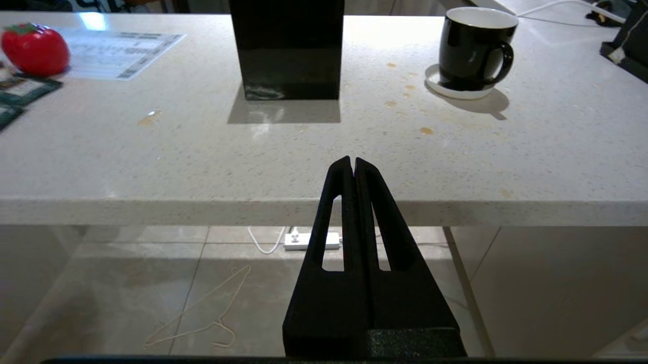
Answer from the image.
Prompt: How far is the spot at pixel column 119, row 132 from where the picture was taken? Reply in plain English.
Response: The distance between the lens and the spot at pixel column 119, row 132 is 41.1 cm.

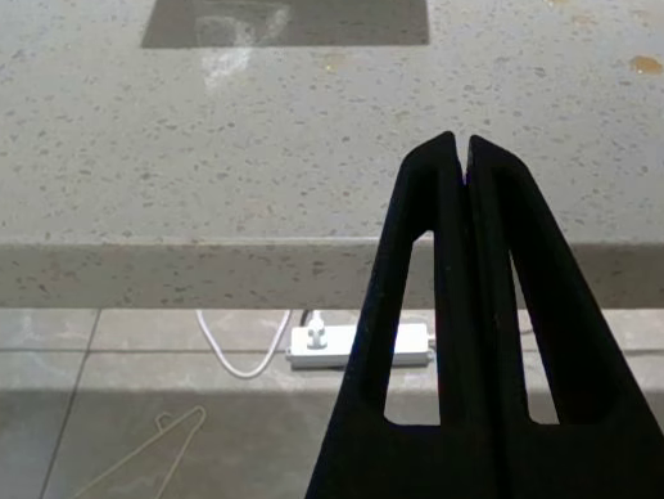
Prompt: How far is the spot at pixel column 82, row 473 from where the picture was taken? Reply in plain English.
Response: The distance between the lens and the spot at pixel column 82, row 473 is 124.8 cm.

